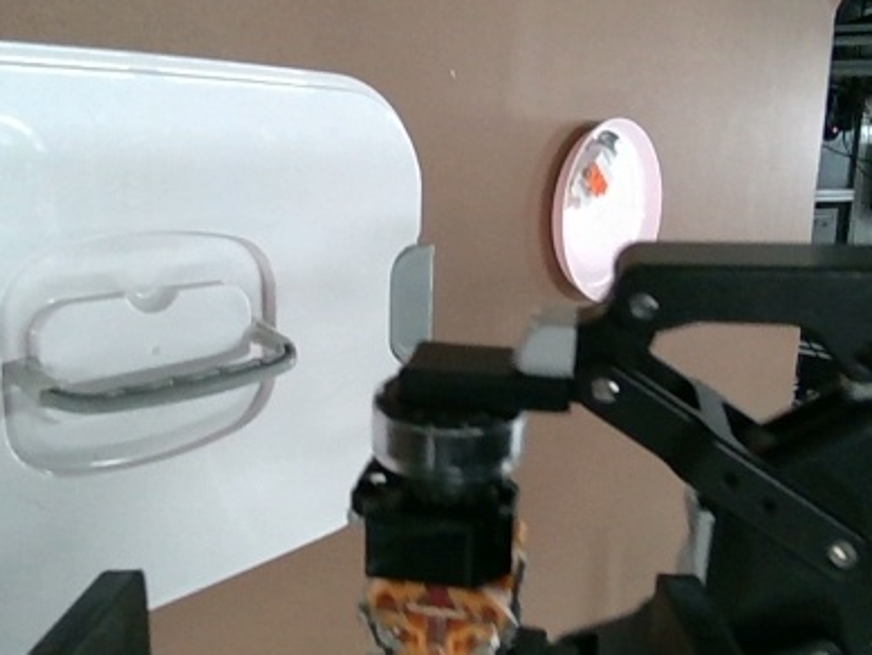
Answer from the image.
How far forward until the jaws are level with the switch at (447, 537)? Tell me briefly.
About 3.5 centimetres along the axis.
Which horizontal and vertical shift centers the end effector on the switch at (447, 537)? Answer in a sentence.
I'd say 0.8 centimetres right and 0.3 centimetres up.
